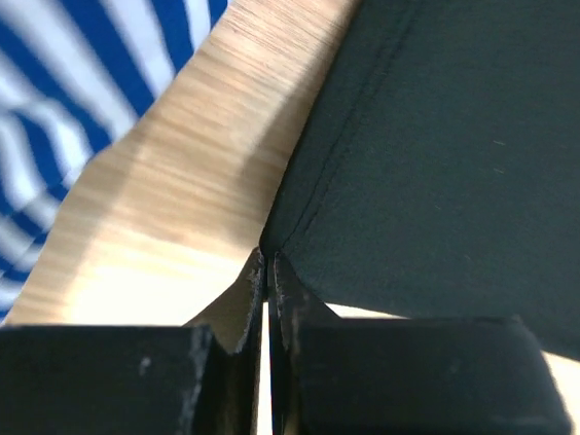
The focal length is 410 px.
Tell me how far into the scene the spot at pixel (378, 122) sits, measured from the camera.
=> 0.152 m.
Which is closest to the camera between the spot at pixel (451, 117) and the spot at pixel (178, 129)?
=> The spot at pixel (178, 129).
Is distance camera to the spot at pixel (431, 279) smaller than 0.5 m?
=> Yes.
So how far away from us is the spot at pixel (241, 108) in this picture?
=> 0.138 m.
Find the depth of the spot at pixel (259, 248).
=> 0.155 m.
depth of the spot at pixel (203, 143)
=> 0.140 m.
